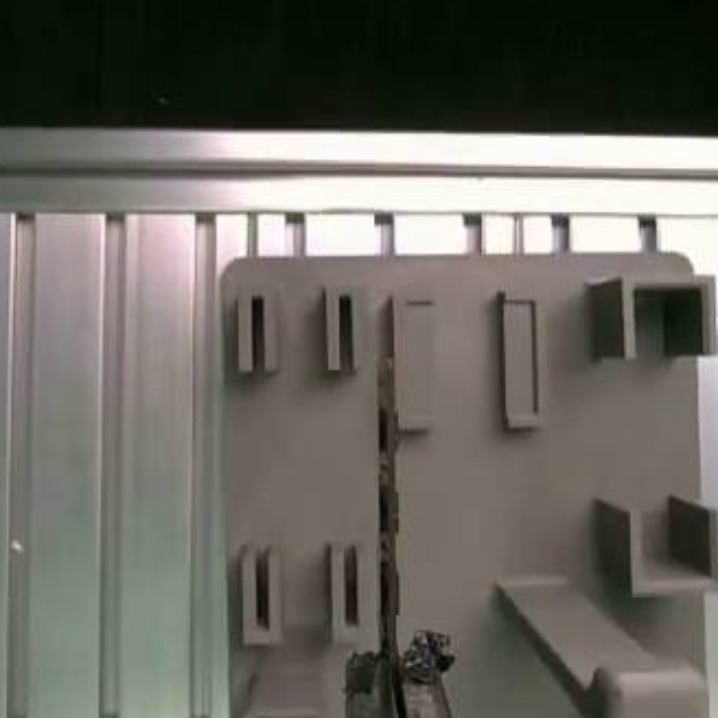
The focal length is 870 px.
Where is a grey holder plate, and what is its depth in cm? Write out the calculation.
Position in the image: (561, 541)
Edges: (226, 513), (714, 513)
Apparent size = 714 - 226 = 488 px
Actual size ~ 19.9 cm
Depth = focal length * actual size / apparent size = 870 * 19.9 / 488 = 35.5 cm
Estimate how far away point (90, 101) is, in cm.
115.7
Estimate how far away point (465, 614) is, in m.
0.373
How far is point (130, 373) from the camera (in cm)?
37.7
